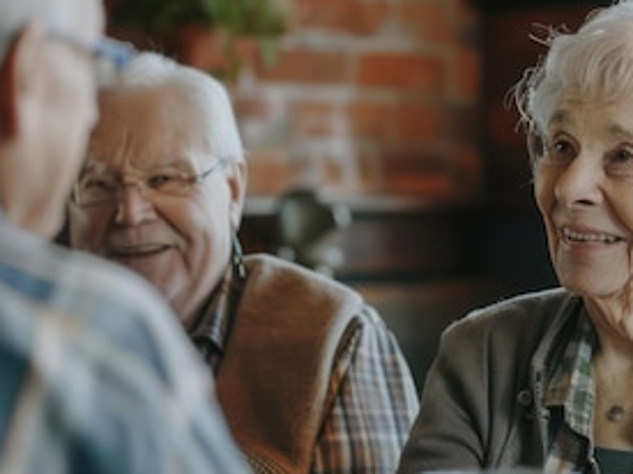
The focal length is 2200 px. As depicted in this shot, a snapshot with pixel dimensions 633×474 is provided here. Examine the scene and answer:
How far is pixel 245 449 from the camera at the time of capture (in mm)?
2289

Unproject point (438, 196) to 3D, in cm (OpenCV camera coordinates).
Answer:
(31, -10, 559)

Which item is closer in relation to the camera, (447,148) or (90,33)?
(90,33)

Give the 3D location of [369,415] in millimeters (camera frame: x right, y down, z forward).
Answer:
(55, 185, 2283)

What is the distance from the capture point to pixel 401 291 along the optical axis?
5.36 metres

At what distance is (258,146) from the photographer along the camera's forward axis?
5.05 metres

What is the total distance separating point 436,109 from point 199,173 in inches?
126

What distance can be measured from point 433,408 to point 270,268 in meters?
0.43

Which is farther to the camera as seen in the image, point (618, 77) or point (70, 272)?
point (618, 77)

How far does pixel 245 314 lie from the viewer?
2370 mm

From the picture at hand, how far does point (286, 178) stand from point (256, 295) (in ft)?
8.99

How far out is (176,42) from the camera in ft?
16.0

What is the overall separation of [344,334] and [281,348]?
7cm

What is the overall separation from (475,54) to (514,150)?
0.27 m

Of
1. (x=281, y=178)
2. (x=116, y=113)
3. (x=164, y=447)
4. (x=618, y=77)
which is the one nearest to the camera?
(x=164, y=447)

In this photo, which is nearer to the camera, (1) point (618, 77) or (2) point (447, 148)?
(1) point (618, 77)

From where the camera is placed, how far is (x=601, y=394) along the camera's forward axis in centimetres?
204

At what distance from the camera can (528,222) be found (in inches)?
222

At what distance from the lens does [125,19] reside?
16.0 feet

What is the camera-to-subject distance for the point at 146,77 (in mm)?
2475

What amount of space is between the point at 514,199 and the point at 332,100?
2.14ft

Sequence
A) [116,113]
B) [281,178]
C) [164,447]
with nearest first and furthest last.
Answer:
[164,447]
[116,113]
[281,178]

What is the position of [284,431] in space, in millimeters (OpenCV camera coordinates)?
(-33, 200, 2267)
